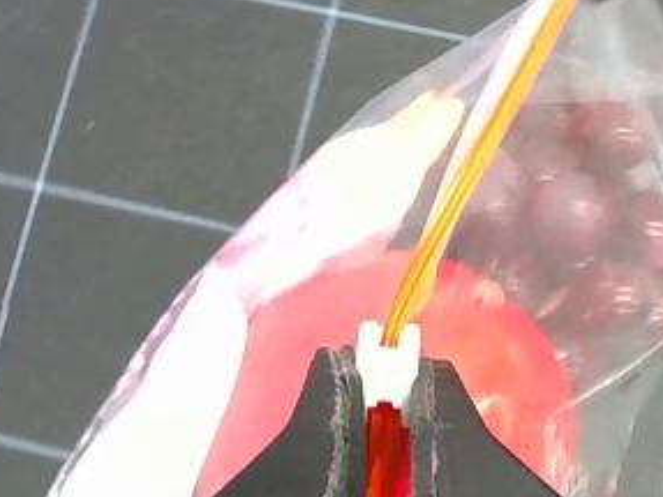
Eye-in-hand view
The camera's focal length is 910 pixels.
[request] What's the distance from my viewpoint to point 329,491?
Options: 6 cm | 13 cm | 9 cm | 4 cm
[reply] 9 cm
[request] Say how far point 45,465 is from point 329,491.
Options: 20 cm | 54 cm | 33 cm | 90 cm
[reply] 33 cm
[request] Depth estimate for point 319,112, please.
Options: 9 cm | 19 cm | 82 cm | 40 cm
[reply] 40 cm
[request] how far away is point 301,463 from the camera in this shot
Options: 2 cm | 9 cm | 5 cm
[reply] 9 cm
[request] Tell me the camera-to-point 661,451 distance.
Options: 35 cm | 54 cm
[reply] 35 cm
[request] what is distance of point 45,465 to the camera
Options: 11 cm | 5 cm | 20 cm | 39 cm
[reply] 39 cm
